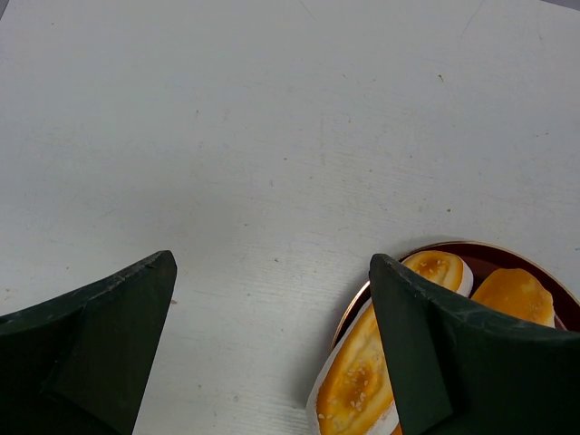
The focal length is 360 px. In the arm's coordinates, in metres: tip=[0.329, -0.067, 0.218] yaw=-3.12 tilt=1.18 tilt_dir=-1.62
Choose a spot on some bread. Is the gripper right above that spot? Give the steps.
Bread: at (510, 292)
Going straight down, the gripper lands at: (243, 298)
Offset right in the image ≈ 0.221 m
Offset up in the image ≈ 0.002 m
Image right, in the arm's axes = (cos(yaw), sin(yaw)) = (cos(-3.12), sin(-3.12)) = (-1.000, -0.022)
Image up, in the arm's axes = (-sin(yaw), cos(yaw)) = (0.022, -1.000)
Move = offset right × image right + offset up × image up = 0.221 × (-1.000, -0.022) + 0.002 × (0.022, -1.000) = (-0.221, -0.007) m
Target = tip + move = (0.329, -0.067) + (-0.221, -0.007) = (0.108, -0.074) m
Length of the move = √((-0.221)² + (-0.007)²) = 0.221 m
Lined up (within 0.02 m)? 0.221 ≥ 0.02, so no
